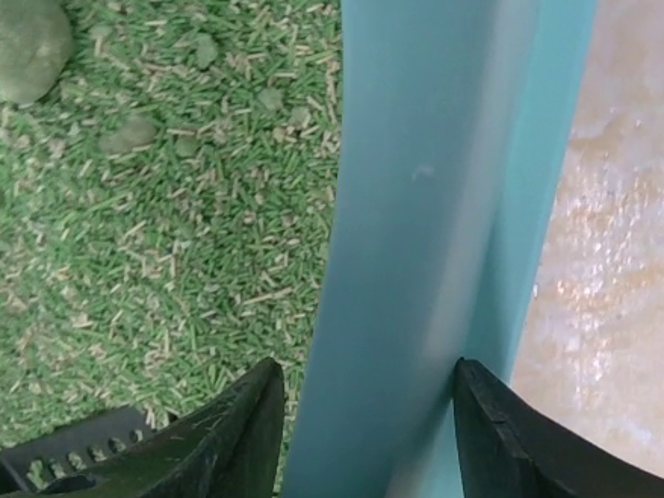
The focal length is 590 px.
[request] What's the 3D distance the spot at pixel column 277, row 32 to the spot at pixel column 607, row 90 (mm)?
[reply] 122 mm.
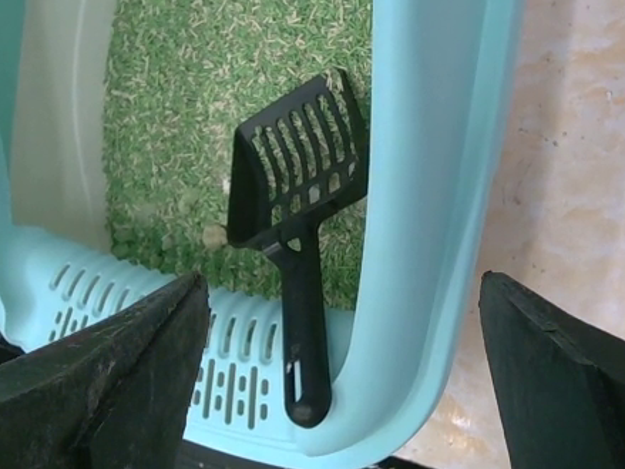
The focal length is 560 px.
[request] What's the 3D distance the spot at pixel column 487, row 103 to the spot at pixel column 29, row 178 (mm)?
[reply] 317 mm.
